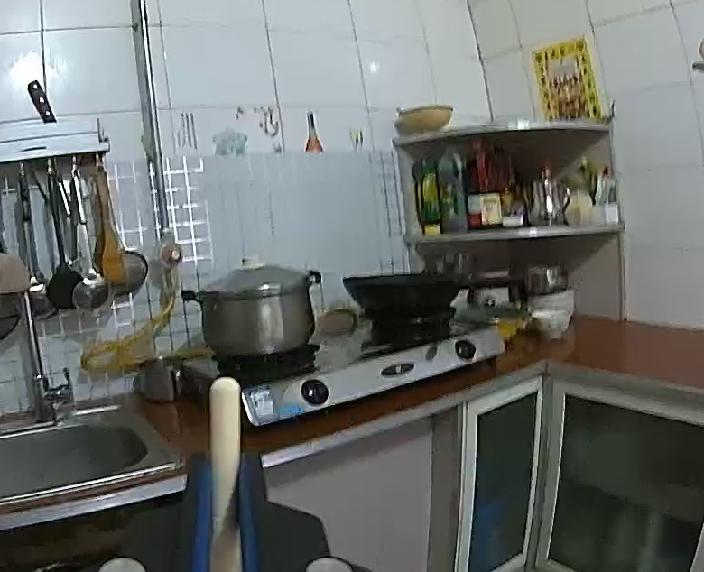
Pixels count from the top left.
[request] Which has more distance from the camera: the point at <262, 414> or the point at <453, 352>? Answer in a sentence.
[reply] The point at <453, 352> is deeper.
[request] Which is closest to the camera between the point at <499, 26> and the point at <29, 252>? Tell me briefly.
[reply] Going with the point at <29, 252>.
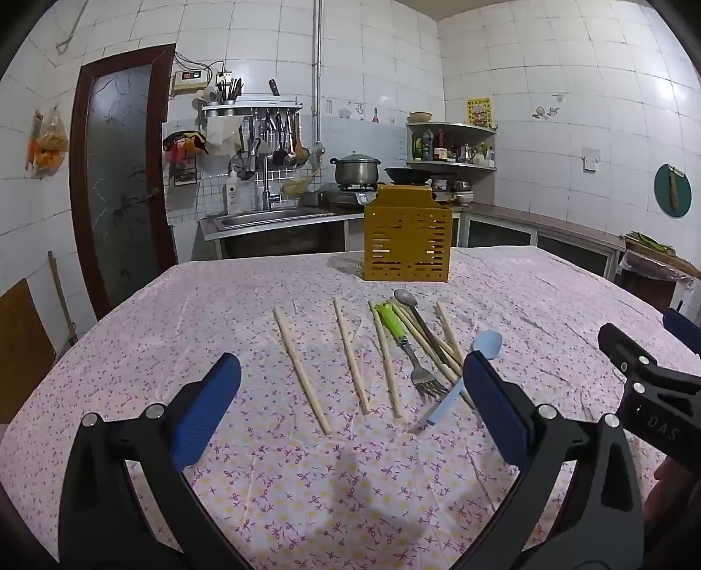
[request] Which has more distance from the camera: the point at <123, 349> or the point at <224, 167>? Answer in a sentence.
[reply] The point at <224, 167> is deeper.
[request] Which is closest to the camera between the point at <279, 176> and the point at <381, 147>? Tell me briefly.
[reply] Going with the point at <279, 176>.
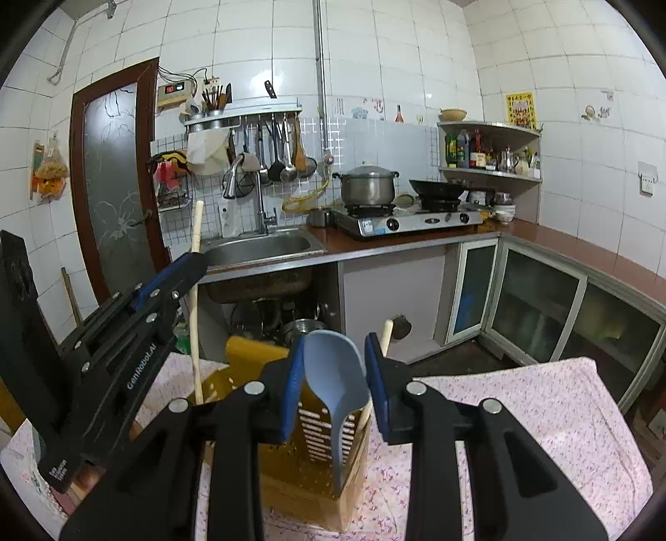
[request] Which has more distance from the camera: the point at <359, 325> or the point at <385, 249>? Answer in a sentence.
[reply] The point at <359, 325> is deeper.
[request] Which is closest to the camera between the point at <308, 464> and the point at <474, 231>? Tell me briefly.
[reply] Going with the point at <308, 464>.
